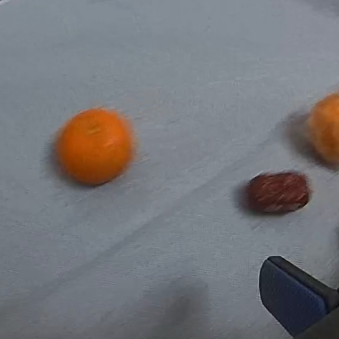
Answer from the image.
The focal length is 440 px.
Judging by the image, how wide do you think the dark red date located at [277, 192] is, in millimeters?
21 mm
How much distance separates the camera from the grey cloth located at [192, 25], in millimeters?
278 mm
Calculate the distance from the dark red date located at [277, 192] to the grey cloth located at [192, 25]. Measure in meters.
0.132 m
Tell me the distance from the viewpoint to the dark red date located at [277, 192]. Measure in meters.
0.201 m
